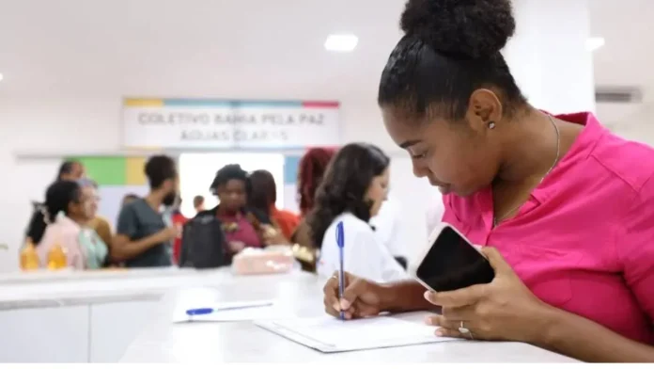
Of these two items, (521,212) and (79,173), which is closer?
(521,212)

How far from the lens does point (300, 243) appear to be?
2.53 meters

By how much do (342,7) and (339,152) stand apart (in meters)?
1.36

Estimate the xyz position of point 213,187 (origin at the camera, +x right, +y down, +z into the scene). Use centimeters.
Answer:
(-45, 1, 245)

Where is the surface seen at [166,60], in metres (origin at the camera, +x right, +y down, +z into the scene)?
(-1.05, -0.81, 4.00)

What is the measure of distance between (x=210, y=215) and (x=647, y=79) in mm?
4010

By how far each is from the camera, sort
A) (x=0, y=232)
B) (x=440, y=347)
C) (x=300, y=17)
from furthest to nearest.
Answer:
1. (x=0, y=232)
2. (x=300, y=17)
3. (x=440, y=347)

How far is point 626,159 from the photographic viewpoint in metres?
0.78

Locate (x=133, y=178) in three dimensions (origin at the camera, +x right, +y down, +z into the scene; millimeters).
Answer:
(-1558, -49, 4953)

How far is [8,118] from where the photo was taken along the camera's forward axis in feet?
15.9

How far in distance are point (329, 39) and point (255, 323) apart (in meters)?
2.90

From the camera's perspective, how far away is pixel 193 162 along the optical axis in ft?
16.8

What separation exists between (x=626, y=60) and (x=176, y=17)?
3128 millimetres

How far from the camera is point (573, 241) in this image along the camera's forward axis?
79 cm

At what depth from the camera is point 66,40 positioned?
3.54 meters

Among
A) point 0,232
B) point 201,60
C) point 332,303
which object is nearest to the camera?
point 332,303

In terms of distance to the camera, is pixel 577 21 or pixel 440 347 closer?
pixel 440 347

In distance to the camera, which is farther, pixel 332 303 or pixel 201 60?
pixel 201 60

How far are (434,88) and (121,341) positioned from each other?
142cm

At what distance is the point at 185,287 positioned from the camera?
1.78 metres

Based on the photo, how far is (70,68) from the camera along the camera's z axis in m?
4.14

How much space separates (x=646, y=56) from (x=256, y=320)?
414 cm

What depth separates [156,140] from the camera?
497 centimetres
